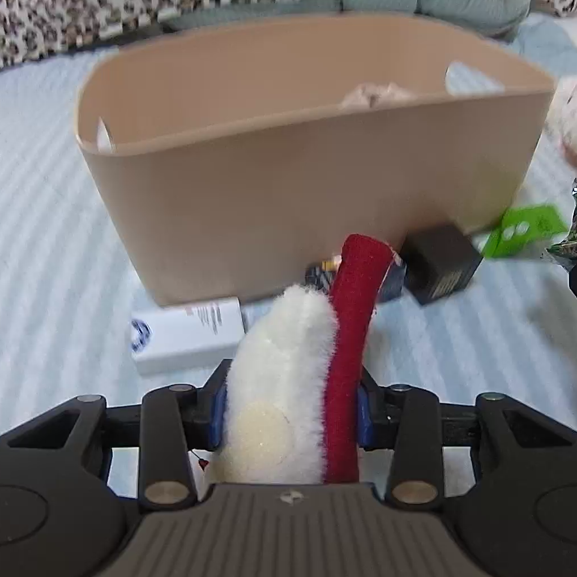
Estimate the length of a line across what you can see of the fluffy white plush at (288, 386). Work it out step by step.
Real size ≈ 2.7 cm
Opposite edges: (227, 381), (323, 390)
Apparent size = √((323 - 227)² + (390 - 381)²) = 96 px
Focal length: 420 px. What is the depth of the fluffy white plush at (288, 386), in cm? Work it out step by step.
Depth = focal length × real size / apparent size = 420 × 2.7 / 96 = 11.8 cm
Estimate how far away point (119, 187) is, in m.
0.171
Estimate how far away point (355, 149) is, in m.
0.186
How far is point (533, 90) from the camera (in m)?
0.202
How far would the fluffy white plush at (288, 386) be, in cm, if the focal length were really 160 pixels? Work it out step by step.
Depth = focal length × real size / apparent size = 160 × 2.7 / 96 = 4.5 cm
